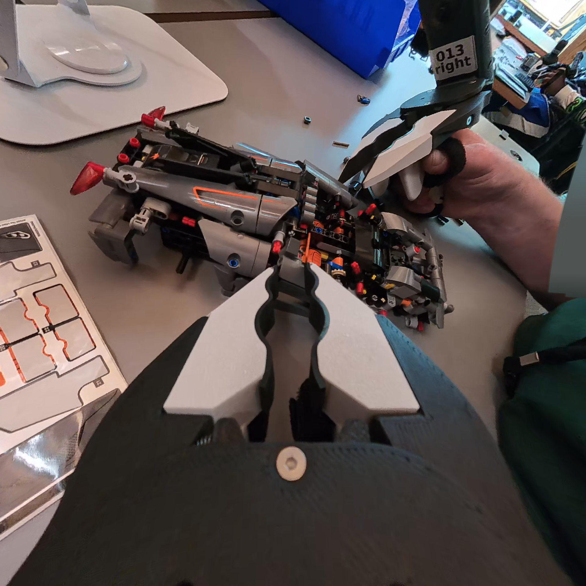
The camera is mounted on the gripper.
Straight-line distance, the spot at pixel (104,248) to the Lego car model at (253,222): 9 cm.
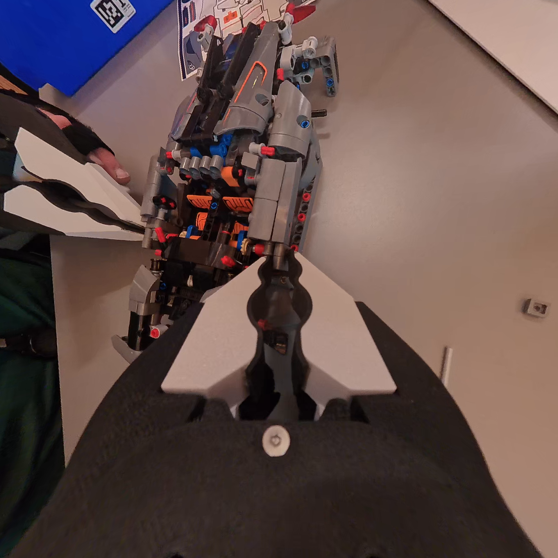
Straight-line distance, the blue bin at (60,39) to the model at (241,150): 36 cm.
